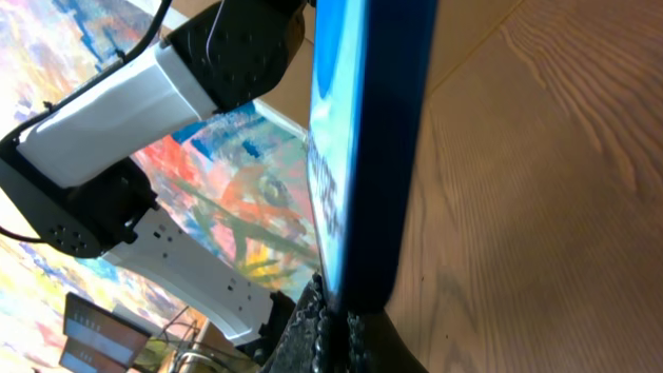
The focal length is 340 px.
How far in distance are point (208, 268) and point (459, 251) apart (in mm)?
308

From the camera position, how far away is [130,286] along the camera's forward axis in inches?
59.35

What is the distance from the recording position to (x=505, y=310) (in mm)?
338

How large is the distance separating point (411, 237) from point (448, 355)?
0.676 ft

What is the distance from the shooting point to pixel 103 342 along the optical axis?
149.9 centimetres

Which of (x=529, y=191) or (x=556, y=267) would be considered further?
(x=529, y=191)

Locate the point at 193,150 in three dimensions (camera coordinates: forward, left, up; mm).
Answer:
(1007, 409, 108)

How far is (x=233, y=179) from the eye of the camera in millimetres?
1056

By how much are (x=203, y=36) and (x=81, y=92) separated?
12.8 cm

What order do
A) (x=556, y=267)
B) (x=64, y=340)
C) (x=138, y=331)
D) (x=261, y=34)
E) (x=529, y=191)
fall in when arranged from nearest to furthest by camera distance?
1. (x=261, y=34)
2. (x=556, y=267)
3. (x=529, y=191)
4. (x=138, y=331)
5. (x=64, y=340)

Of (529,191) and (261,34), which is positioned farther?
(529,191)

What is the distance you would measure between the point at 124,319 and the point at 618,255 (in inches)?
64.54

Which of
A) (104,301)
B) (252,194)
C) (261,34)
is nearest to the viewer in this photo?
(261,34)

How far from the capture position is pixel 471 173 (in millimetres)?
501

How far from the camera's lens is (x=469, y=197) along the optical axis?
47.5 cm

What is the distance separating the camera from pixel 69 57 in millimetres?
882

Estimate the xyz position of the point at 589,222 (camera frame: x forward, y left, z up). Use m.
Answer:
(0.312, -0.236, -0.033)

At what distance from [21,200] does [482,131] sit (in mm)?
563

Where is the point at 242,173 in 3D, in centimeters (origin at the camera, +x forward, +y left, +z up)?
(103.8, 26.9, 4.0)

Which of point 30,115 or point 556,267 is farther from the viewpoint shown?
point 30,115

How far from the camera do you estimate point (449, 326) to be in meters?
0.387

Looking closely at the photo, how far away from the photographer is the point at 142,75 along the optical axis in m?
0.216

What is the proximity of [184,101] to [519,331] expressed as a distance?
0.342m
